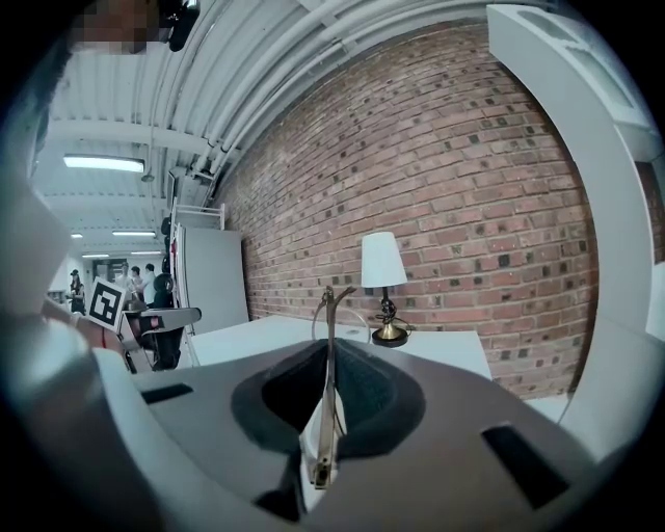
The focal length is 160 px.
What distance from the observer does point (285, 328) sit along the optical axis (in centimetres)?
79.1

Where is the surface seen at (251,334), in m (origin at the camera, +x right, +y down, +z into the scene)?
(-0.426, 0.370, 0.739)

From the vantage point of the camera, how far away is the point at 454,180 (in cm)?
44.5

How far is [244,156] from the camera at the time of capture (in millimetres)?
1445

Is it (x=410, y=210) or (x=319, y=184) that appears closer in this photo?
(x=410, y=210)

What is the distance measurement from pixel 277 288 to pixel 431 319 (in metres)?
0.948

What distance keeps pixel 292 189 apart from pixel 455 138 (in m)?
0.911

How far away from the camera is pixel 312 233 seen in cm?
85.9

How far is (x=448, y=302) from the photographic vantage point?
0.485 meters

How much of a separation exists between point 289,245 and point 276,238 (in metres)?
0.152

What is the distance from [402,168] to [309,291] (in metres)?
0.772

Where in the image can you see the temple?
[327,400]

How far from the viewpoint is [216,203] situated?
209.2 centimetres

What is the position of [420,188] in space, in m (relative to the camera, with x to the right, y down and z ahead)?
(0.338, -0.292, 0.524)

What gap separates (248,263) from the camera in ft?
4.418

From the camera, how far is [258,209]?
4.006 feet

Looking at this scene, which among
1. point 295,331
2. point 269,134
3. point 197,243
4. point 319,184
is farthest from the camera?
point 269,134

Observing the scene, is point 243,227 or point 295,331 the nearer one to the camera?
point 295,331
